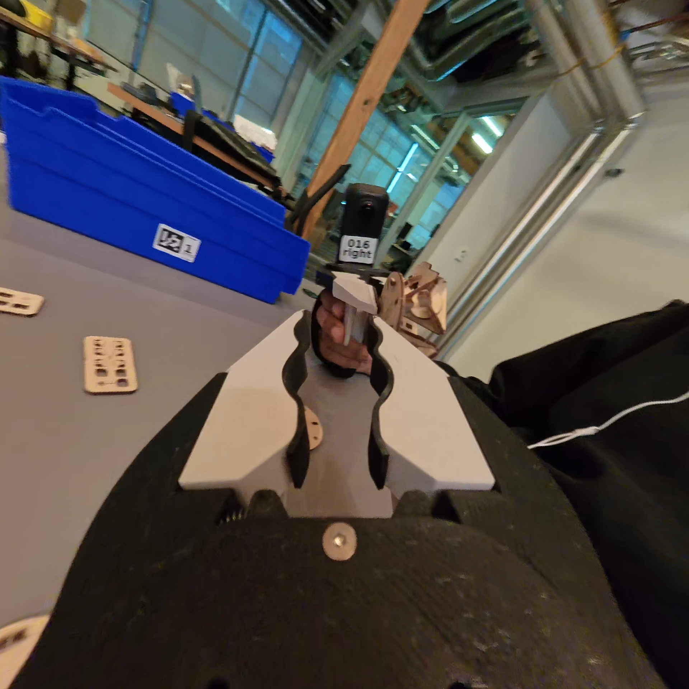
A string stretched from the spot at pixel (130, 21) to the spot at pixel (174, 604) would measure 7.2 m.
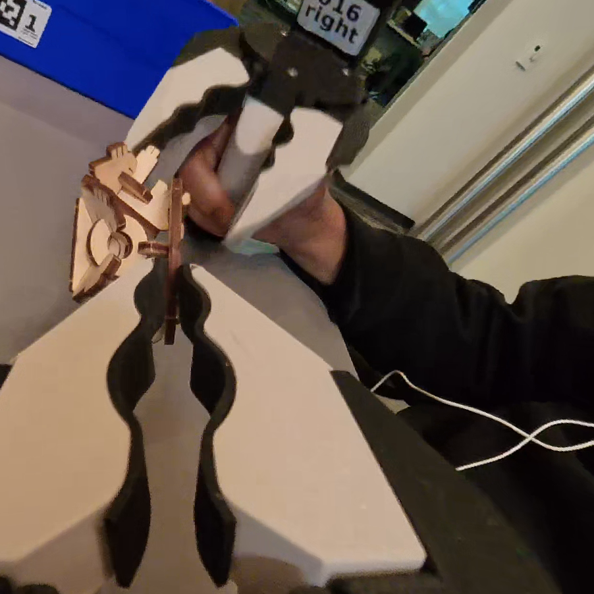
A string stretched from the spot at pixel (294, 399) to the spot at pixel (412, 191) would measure 3.5 m.
